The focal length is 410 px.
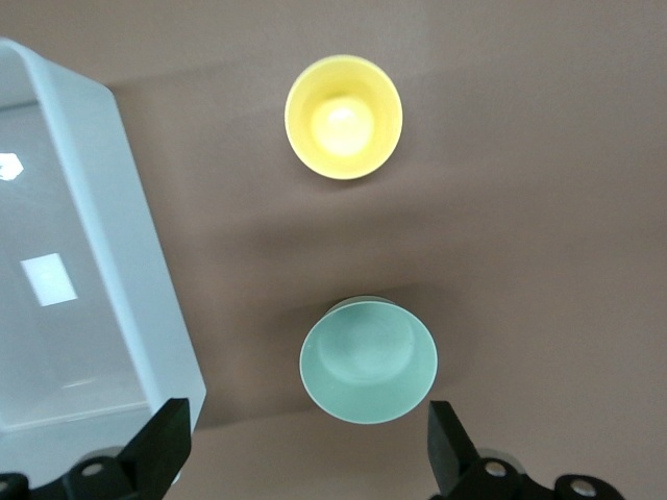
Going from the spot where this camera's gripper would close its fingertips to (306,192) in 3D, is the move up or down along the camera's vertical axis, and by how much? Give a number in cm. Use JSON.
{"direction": "up", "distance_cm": 11.7}

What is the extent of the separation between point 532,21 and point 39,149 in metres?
0.424

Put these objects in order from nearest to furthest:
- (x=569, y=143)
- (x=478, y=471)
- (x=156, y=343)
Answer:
1. (x=478, y=471)
2. (x=156, y=343)
3. (x=569, y=143)

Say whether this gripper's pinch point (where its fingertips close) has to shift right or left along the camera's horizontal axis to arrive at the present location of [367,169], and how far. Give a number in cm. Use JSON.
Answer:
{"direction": "right", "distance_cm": 3.2}

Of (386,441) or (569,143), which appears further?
(386,441)

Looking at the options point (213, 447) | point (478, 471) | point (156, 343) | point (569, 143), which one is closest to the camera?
point (478, 471)

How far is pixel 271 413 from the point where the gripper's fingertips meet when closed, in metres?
0.277

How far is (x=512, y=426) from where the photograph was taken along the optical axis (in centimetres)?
42.3

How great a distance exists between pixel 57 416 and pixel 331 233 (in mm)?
340

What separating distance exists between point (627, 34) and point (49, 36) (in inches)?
18.34

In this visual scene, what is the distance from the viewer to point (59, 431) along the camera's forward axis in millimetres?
399

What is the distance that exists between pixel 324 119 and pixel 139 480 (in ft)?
0.955

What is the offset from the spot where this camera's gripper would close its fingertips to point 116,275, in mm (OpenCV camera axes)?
(-142, -48, 113)

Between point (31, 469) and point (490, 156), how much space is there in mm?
490

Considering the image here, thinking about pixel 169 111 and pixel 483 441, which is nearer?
pixel 169 111

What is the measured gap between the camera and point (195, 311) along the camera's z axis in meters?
0.385

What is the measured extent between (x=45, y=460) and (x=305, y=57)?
42.3 centimetres

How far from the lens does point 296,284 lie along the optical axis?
0.379 metres

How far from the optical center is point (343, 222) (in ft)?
1.192

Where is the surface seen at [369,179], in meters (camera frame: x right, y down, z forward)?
(0.029, -0.066, 0.354)

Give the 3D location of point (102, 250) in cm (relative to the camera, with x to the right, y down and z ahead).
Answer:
(-15.6, -0.3, 26.8)

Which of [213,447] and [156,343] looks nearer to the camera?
[156,343]

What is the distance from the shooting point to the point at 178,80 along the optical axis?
1.084 ft

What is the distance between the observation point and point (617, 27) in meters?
0.324

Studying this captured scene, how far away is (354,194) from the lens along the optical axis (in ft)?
1.172

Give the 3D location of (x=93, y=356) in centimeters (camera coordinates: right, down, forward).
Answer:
(-23.9, 10.1, 39.4)

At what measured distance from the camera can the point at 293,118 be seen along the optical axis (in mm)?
281
